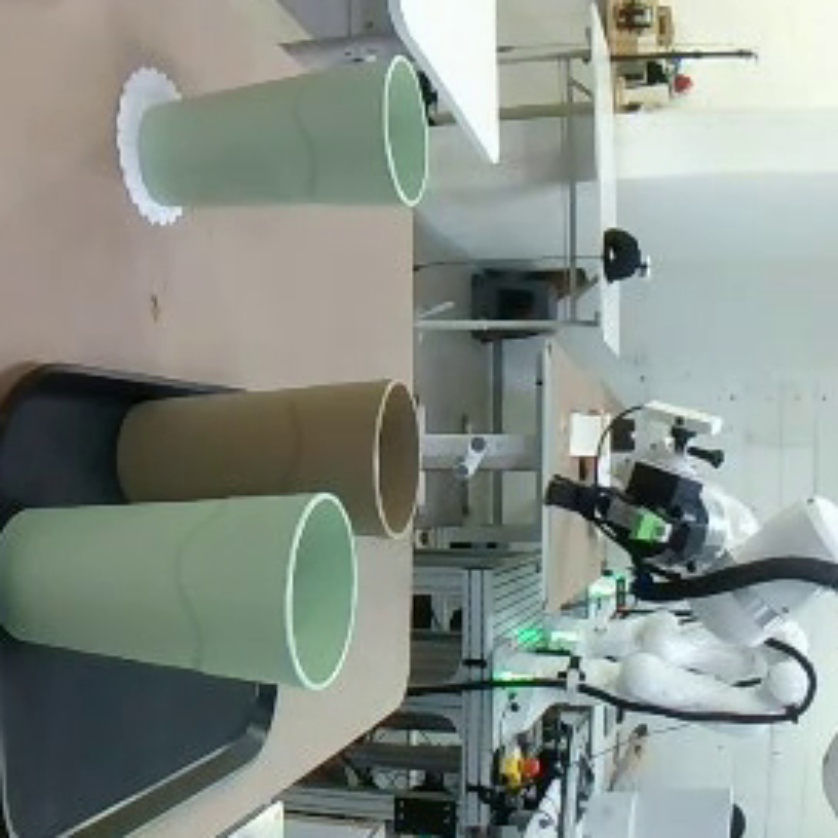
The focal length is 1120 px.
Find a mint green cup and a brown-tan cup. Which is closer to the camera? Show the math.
Mint green cup: pixel (235, 589), depth ≈ 43.6 cm
Brown-tan cup: pixel (312, 439), depth ≈ 56.5 cm
Comparison: 43.6 < 56.5
Closer to the camera: mint green cup
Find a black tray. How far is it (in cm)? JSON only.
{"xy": [100, 744], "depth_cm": 60.6}
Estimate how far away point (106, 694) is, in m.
0.612
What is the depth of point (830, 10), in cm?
367.4
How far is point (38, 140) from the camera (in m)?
0.504
